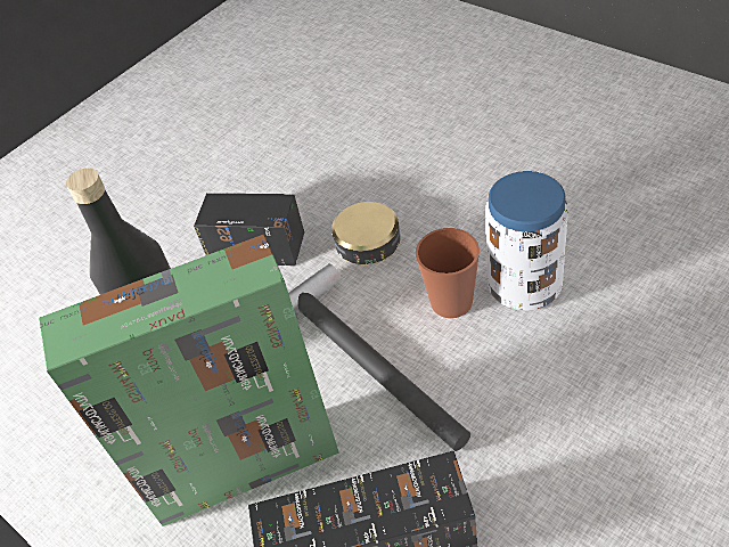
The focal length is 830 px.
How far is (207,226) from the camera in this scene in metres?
1.030

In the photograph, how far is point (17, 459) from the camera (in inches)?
36.59

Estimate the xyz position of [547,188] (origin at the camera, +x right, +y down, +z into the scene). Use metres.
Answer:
(0.195, -0.090, 0.888)

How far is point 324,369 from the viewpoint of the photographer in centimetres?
95.4

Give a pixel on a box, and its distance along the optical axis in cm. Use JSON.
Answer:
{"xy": [194, 380], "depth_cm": 71.1}

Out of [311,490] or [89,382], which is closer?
[89,382]

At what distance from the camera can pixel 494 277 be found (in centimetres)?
95.1

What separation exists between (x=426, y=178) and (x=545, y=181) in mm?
269

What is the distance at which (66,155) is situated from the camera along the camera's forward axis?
4.190 ft

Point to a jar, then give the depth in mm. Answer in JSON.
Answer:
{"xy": [525, 239], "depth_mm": 874}

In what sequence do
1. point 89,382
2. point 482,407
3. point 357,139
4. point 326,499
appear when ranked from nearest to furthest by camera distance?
1. point 89,382
2. point 326,499
3. point 482,407
4. point 357,139

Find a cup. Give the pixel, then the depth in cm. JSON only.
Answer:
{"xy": [449, 259], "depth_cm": 97.6}

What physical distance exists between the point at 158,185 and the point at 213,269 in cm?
56.0

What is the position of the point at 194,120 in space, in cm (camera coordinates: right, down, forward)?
(-26.4, -23.8, 129.3)

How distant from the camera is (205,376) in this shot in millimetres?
713

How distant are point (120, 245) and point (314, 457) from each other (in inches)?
11.55

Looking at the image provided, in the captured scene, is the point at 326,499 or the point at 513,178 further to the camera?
the point at 513,178

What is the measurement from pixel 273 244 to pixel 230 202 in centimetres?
7.9

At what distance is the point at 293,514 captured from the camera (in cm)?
76.3

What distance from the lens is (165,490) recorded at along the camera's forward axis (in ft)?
2.657
